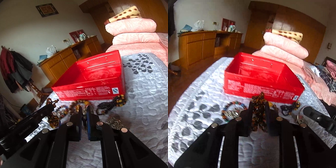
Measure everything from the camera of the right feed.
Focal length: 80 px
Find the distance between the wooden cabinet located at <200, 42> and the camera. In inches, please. roughly 45.1 inches
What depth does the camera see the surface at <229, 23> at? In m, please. roughly 2.127 meters
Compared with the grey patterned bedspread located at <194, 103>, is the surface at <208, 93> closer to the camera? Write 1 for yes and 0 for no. 0
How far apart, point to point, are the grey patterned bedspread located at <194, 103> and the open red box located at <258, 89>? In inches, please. roughly 7.0 inches
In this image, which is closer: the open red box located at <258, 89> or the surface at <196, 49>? the open red box located at <258, 89>
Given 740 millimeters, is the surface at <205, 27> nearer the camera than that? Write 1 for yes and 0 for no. 0
